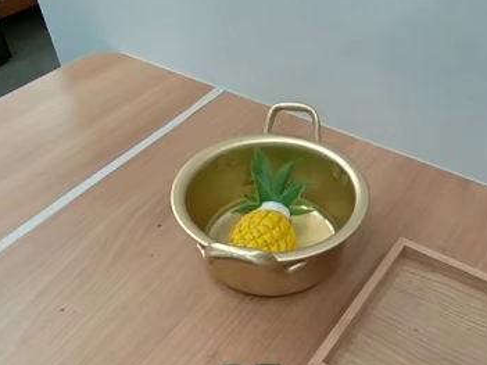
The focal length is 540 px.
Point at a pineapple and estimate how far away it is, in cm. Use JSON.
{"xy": [265, 229], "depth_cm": 44.4}
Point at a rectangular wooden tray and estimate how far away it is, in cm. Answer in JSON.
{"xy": [447, 354], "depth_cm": 42.0}
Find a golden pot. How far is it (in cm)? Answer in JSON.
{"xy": [212, 182], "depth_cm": 50.3}
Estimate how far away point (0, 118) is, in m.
0.642
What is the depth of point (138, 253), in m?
0.496
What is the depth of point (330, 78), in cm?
60.6
